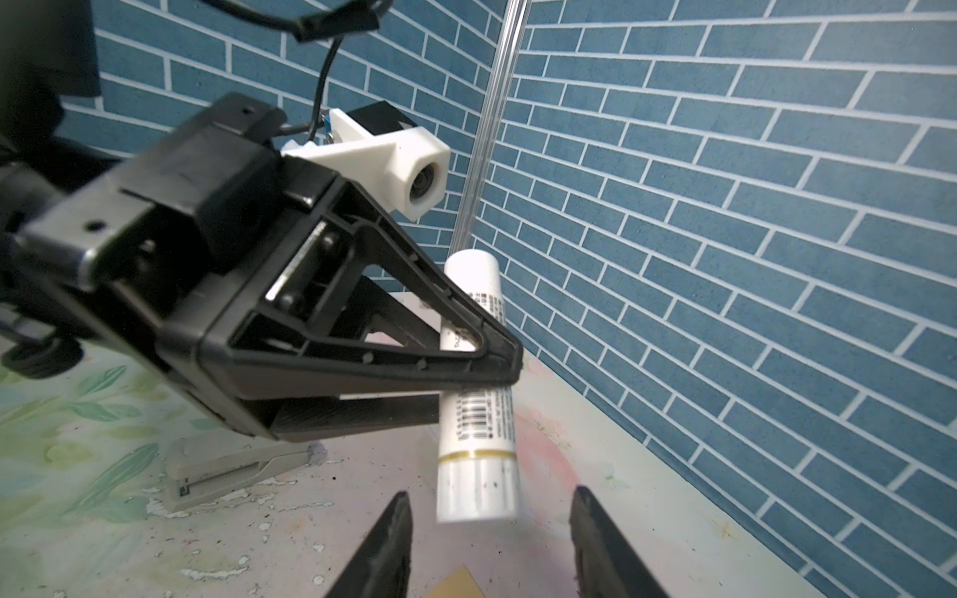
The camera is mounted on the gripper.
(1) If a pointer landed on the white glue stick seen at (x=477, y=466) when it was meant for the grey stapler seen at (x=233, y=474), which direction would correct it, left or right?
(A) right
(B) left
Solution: B
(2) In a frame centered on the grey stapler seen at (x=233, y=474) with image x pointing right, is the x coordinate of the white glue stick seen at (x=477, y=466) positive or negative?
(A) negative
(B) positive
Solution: B
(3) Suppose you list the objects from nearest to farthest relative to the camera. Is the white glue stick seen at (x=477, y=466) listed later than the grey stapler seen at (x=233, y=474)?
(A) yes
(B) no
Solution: B
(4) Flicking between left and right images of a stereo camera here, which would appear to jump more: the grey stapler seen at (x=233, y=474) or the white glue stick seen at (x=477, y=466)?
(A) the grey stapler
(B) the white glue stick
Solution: B
